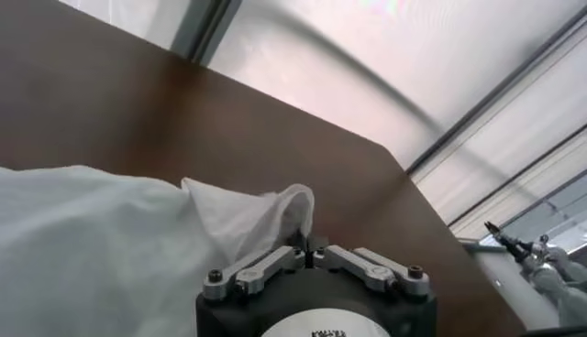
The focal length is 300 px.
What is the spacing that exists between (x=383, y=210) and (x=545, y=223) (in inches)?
175.47

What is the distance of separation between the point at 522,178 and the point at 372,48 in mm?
2028

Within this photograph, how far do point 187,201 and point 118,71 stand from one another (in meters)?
0.245

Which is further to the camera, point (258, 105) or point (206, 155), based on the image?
point (258, 105)

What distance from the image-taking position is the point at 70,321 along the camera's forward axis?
8.78 inches

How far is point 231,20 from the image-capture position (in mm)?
723

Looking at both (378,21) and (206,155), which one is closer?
(206,155)

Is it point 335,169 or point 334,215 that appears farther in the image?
point 335,169

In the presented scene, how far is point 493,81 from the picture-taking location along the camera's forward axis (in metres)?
1.310

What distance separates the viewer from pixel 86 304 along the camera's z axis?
23.1cm

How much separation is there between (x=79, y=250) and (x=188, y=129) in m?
0.218

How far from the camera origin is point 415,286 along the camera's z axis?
155mm

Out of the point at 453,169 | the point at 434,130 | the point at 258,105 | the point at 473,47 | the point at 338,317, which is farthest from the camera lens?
the point at 453,169

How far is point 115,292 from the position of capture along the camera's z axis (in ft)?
0.786

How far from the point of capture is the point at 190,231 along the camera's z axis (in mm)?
284

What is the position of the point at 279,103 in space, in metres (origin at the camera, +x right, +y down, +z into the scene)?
(-0.035, -0.147, 0.674)

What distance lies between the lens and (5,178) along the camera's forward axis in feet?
0.817

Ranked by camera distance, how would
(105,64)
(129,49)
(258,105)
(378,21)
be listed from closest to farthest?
(105,64), (129,49), (258,105), (378,21)

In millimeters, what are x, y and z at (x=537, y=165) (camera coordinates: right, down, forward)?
(1783, -33, 2198)

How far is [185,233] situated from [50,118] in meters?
0.181

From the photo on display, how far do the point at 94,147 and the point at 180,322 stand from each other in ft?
0.636

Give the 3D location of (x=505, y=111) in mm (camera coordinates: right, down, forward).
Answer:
(1057, -293, 1497)

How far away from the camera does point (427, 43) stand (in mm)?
1020
